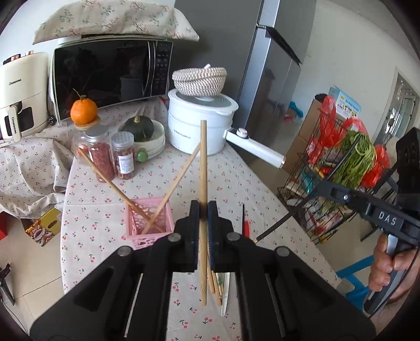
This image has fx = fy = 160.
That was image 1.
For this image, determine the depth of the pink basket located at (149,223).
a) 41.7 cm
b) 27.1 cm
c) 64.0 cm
b

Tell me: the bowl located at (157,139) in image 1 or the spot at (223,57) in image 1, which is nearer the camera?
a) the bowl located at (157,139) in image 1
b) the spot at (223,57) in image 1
a

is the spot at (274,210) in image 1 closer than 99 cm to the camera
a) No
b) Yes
b

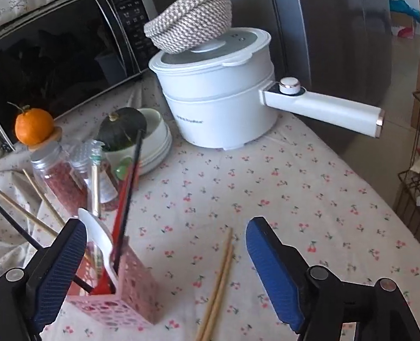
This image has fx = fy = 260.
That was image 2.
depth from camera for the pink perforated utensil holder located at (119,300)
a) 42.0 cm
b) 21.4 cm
b

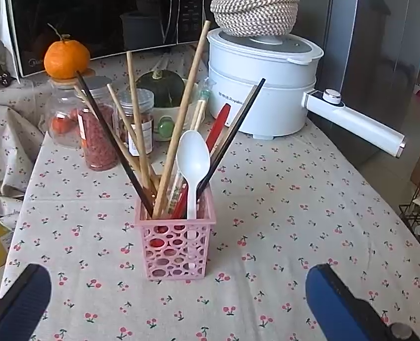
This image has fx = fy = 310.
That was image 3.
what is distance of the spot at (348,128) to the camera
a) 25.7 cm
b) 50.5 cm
b

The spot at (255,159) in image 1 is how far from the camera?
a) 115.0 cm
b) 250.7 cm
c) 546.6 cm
a

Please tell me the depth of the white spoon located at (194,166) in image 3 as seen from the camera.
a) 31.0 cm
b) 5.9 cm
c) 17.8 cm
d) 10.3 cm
a

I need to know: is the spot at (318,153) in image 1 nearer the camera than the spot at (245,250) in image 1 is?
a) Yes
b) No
b

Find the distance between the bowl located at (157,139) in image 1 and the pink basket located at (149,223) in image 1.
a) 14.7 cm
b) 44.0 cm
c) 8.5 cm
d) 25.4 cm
d

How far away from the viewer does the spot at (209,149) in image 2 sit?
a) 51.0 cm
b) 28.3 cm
a

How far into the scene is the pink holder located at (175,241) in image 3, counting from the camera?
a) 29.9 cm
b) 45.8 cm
a

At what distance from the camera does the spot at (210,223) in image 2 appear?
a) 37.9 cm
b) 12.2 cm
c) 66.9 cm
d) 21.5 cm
a

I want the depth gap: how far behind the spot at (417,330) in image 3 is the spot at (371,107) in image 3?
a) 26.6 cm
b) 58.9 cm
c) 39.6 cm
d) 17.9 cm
b

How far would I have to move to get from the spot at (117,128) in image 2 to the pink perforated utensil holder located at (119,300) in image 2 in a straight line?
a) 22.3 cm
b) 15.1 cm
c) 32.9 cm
c

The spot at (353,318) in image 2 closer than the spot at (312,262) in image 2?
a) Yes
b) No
a

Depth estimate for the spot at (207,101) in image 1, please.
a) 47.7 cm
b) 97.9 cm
a

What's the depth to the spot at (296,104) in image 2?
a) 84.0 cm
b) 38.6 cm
b

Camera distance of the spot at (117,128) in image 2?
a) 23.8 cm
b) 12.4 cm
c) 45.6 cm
c

